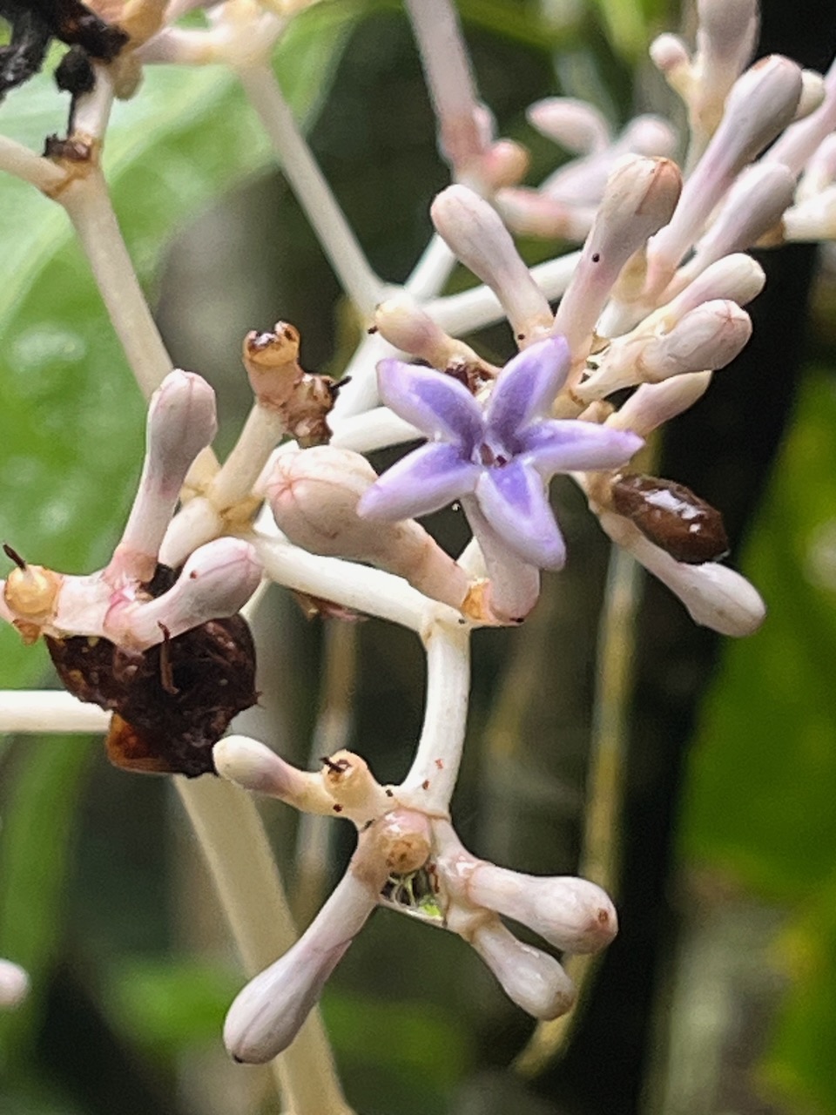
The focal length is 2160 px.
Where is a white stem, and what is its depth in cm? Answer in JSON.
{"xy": [313, 190], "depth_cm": 12.0}
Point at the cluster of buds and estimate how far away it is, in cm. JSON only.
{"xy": [409, 887], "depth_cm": 9.4}
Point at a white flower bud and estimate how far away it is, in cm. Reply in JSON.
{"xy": [725, 158], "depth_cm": 9.9}
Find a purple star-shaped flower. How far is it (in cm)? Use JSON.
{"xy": [492, 449], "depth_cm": 8.5}
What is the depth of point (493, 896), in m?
0.09
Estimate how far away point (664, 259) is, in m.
0.10
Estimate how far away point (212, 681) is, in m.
0.09
